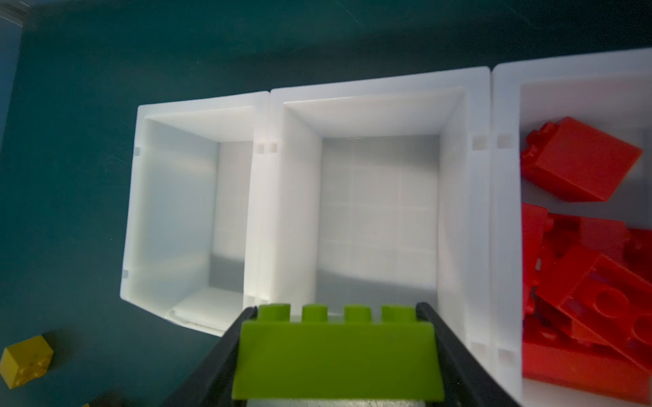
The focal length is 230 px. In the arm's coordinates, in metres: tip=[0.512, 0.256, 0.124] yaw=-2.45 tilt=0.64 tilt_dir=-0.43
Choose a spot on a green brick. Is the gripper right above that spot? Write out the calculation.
Green brick: at (354, 358)
Spot straight below the gripper: (337, 327)
Offset right in the picture ~ 0.010 m
Offset up in the picture ~ 0.002 m
Picture right, in the arm's axes = (cos(yaw), sin(yaw)) = (cos(-2.45), sin(-2.45)) = (-0.770, -0.638)
Picture up, in the arm's axes = (-sin(yaw), cos(yaw)) = (0.638, -0.770)
Move = offset right * picture right + offset up * picture up = 0.010 * (-0.770, -0.638) + 0.002 * (0.638, -0.770) = (-0.006, -0.008) m
Target = tip + move = (0.512, 0.256) + (-0.006, -0.008) = (0.506, 0.248) m
Length of the move = sqrt((-0.006)**2 + (-0.008)**2) = 0.010 m
Lined up (within 0.02 m)? 0.010 < 0.02, so yes
